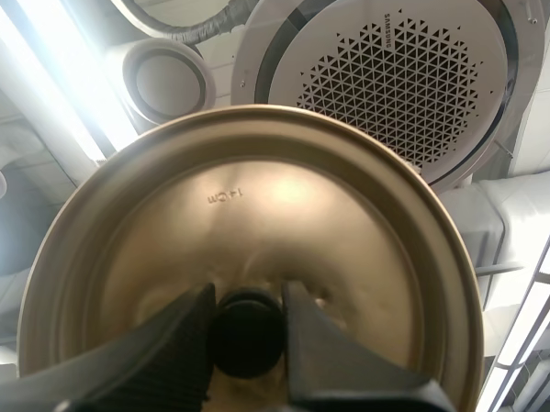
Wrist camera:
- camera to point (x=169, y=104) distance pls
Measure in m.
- 1.239 m
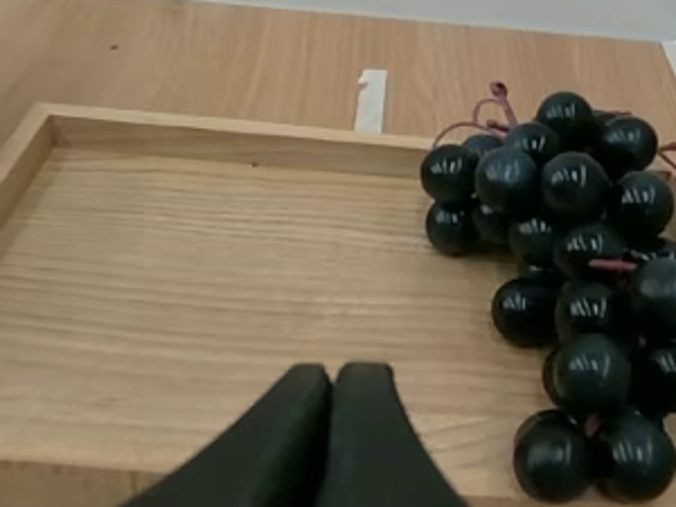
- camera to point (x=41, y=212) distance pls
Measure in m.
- 0.326 m
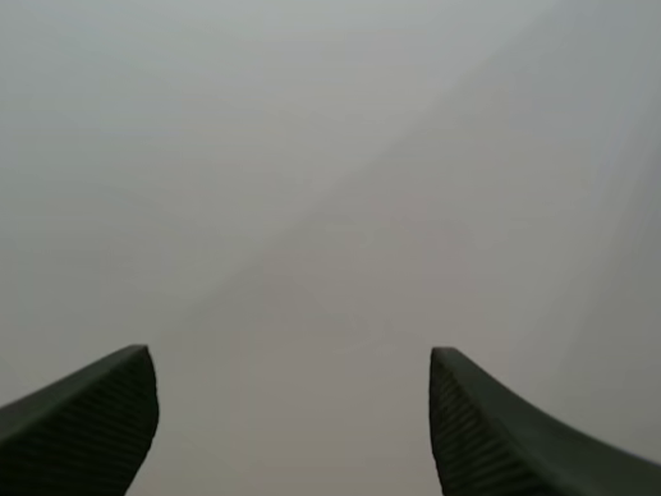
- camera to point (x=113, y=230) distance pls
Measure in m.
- 0.347 m
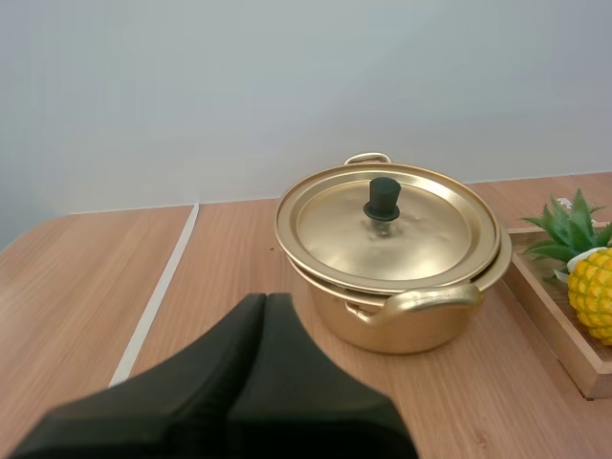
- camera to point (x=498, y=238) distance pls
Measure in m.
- 0.263 m
